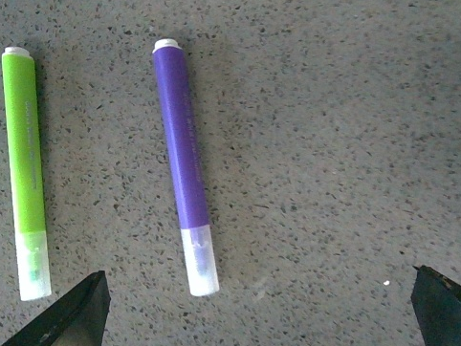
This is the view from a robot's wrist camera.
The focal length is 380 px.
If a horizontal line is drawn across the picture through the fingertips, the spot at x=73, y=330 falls below it.
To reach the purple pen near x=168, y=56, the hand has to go left.
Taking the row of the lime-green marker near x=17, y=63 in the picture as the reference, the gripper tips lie below it.
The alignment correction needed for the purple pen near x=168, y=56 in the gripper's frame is 3.5 centimetres left and 3.7 centimetres up.
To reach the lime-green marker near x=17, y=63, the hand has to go left.
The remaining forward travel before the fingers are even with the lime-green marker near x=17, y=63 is 13.1 centimetres.
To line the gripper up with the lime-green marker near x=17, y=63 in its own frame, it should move 11.5 centimetres left and 3.4 centimetres up.
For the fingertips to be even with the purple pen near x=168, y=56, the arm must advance 13.0 centimetres.
